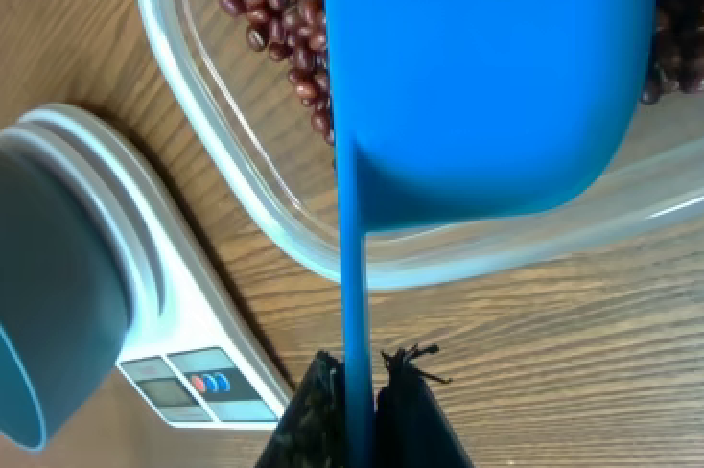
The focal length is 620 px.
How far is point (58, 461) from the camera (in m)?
0.712
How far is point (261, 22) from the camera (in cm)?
17.2
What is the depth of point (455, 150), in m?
0.095
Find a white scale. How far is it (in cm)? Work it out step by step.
Location: (198, 367)
Edges: (38, 110), (235, 429)
Span in pixels = √((235 − 38)² + (429 − 110)²) = 375 px
Actual span ≈ 21.5 cm
Depth = focal length × actual span ÷ span in pixels = 620 × 21.5 ÷ 375 = 35.5 cm
